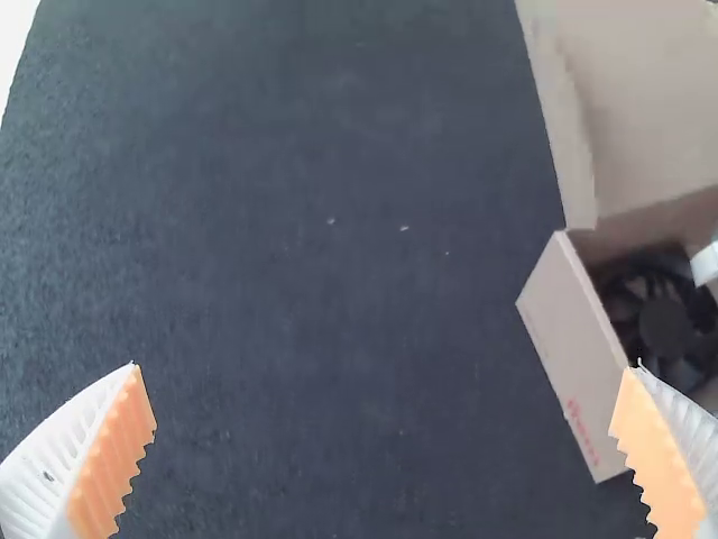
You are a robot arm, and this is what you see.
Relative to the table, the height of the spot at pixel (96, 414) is 24.4 cm.
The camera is 35.2 cm above the table.
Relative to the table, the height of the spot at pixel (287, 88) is 0.0 cm.
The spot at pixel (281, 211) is 0.0 cm above the table.
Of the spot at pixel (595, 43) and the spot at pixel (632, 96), the spot at pixel (632, 96) is lower.
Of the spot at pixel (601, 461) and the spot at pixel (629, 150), the spot at pixel (629, 150) is higher.
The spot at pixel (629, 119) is 12.3 cm above the table.
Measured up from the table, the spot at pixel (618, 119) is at 12.4 cm.
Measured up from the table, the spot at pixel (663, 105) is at 12.7 cm.
